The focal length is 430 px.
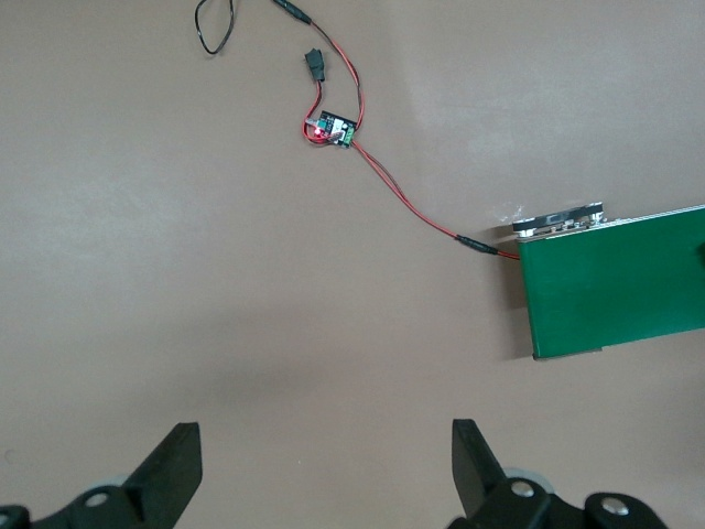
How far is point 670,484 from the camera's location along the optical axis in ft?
2.061

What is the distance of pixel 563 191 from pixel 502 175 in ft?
0.278

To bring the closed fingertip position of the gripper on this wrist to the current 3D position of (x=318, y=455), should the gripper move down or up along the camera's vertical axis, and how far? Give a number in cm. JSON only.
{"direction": "down", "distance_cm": 21.6}

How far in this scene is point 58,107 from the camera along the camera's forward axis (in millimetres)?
571

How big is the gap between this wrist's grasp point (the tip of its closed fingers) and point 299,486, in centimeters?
55.2

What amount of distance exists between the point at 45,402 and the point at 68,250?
23.5 centimetres

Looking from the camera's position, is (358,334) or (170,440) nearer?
(170,440)

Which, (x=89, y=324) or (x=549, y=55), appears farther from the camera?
(x=89, y=324)

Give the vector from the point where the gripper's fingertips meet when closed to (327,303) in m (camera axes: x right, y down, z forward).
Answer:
(-0.029, -0.014, 0.437)

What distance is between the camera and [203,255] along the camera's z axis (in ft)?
1.953

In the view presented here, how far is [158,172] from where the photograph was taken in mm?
581

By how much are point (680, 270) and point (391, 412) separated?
0.414m

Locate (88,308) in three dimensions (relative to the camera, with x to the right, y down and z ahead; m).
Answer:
(-0.385, 0.056, 0.610)

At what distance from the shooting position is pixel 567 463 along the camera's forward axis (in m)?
0.627

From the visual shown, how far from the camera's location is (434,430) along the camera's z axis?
62.4 cm

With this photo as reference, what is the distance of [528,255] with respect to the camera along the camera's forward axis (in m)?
0.517

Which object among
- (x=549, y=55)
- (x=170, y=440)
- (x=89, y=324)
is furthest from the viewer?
(x=89, y=324)

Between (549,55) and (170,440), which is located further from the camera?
(549,55)

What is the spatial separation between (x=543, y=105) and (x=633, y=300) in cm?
27.3

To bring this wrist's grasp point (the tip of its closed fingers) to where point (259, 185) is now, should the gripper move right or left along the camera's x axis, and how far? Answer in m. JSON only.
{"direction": "left", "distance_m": 0.121}

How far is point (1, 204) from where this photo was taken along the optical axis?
1.939ft

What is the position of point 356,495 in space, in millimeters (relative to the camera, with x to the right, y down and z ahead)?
(1, 342, 642)

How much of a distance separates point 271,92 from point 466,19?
268mm

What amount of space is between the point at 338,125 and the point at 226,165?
6.37 inches

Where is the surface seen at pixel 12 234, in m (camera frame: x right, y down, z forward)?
(-0.484, -0.049, 0.597)

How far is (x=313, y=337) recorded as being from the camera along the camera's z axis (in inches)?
23.95

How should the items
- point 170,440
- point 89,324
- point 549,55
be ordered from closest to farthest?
point 170,440 < point 549,55 < point 89,324
